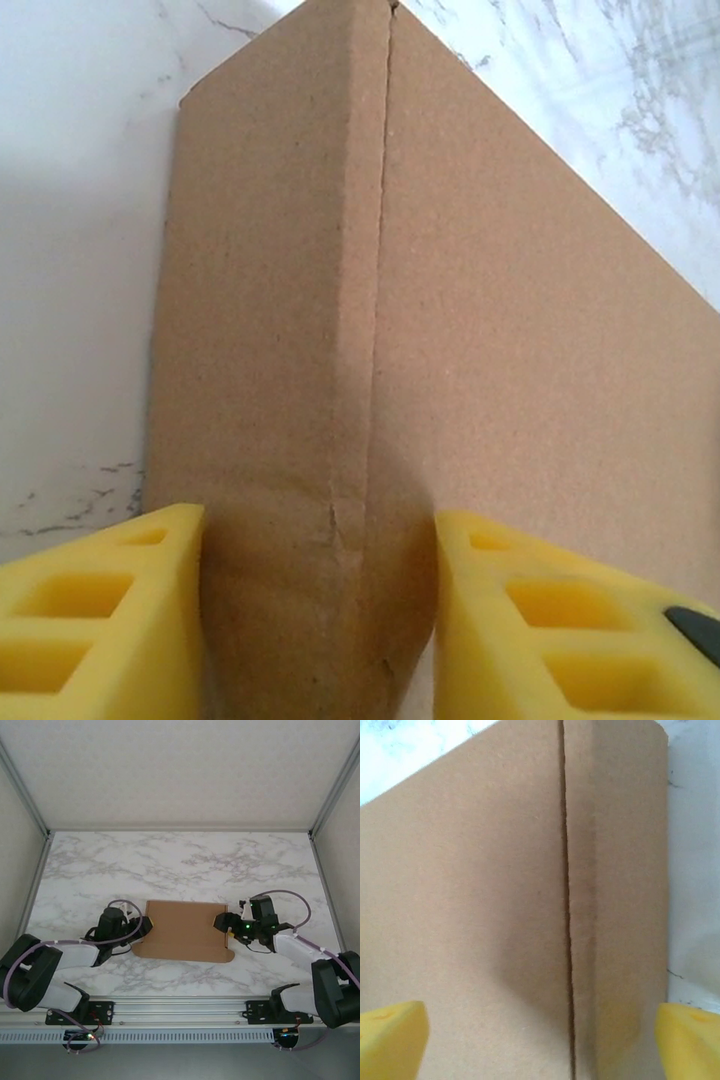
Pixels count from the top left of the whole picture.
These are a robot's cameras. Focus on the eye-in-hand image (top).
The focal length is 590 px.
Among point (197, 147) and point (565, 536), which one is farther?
point (565, 536)

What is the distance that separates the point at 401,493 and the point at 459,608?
0.019m

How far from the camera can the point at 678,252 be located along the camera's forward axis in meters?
0.438

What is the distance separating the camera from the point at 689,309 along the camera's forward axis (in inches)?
8.26

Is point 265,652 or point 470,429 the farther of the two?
point 470,429

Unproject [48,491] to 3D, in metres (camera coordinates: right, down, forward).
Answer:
(-0.052, 0.022, 0.094)

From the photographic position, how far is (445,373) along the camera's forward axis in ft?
0.313

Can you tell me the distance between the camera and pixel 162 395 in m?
0.104

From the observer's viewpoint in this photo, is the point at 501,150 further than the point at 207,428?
Yes

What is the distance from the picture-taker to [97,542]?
0.245 ft

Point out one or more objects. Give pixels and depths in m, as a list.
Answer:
- box (539, 346): 0.121 m

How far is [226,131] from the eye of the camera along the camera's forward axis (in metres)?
0.101

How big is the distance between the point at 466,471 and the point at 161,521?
49 millimetres

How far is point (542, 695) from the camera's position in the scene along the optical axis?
0.051 meters

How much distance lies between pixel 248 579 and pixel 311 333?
0.036m

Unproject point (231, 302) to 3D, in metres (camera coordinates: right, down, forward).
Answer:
(-0.021, -0.009, 0.093)

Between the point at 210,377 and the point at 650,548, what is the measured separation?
13.9 cm

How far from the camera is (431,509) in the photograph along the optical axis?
3.57 inches
